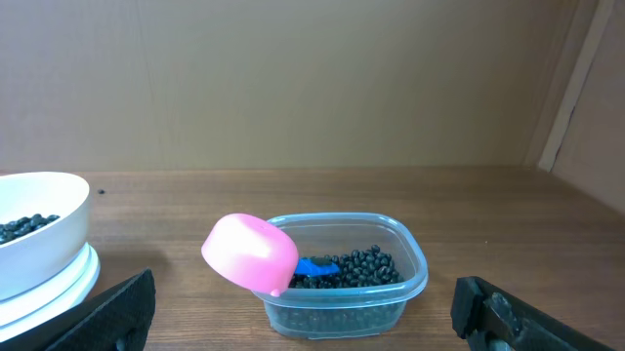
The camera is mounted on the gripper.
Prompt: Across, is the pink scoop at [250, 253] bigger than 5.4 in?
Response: No.

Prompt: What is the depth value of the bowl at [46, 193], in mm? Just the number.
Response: 368

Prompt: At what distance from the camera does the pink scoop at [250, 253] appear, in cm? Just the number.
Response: 21.7

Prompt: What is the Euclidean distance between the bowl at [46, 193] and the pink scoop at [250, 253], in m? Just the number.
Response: 0.310

